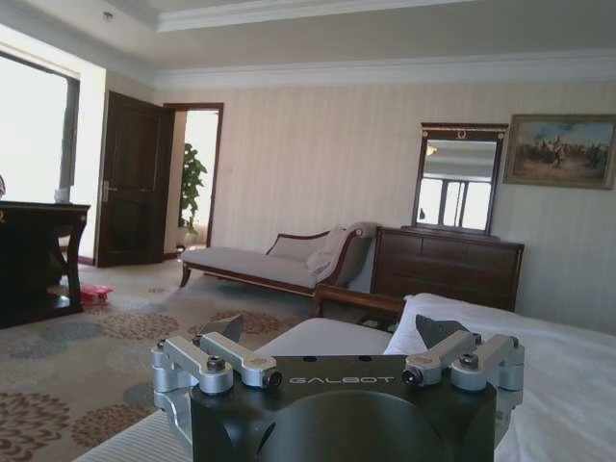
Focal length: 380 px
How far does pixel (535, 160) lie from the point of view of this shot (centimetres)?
324.1 cm
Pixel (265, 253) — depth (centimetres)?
425.7 cm
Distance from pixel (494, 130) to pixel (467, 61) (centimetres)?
70.2 cm
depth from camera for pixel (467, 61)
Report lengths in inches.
135.1 in
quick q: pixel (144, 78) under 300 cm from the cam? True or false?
false
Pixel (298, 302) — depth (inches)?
148.6 in
